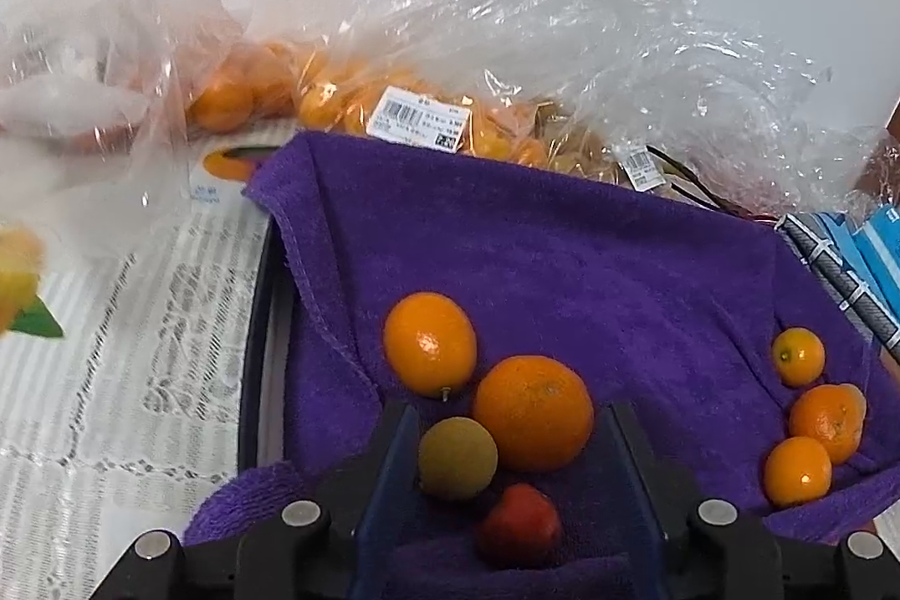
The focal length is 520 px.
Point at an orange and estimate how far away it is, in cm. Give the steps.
Pixel: (533, 403)
Edges: (505, 359), (566, 465)
Apparent size = √((566 - 505)² + (465 - 359)²) = 122 px
True size ≈ 4.0 cm
Depth = focal length × true size / apparent size = 520 × 4.0 / 122 = 17.0 cm
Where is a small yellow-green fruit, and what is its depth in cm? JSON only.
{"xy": [458, 456], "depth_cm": 13.9}
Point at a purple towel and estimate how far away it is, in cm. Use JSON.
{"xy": [663, 301], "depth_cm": 27.9}
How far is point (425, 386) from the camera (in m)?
0.166
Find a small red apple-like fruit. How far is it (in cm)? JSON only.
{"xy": [519, 535], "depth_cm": 12.6}
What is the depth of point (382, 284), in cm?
21.3
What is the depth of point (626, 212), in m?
0.296
